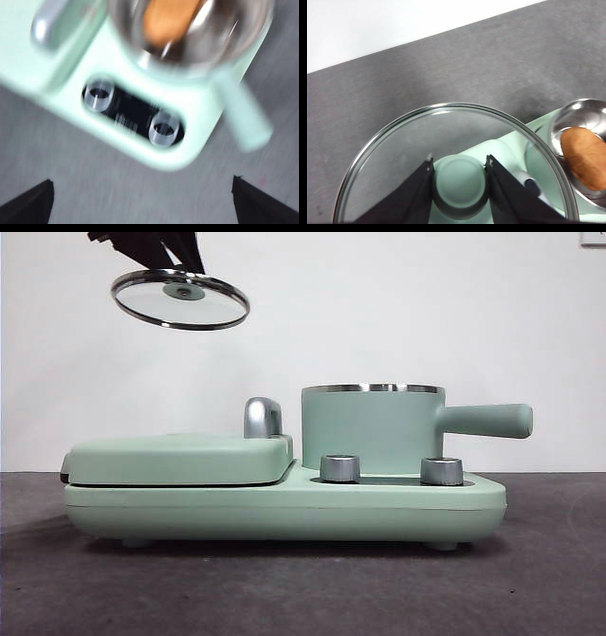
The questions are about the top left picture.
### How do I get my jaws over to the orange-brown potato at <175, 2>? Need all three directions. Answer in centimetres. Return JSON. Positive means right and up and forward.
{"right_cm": 3.1, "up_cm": 7.9, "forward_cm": 18.9}

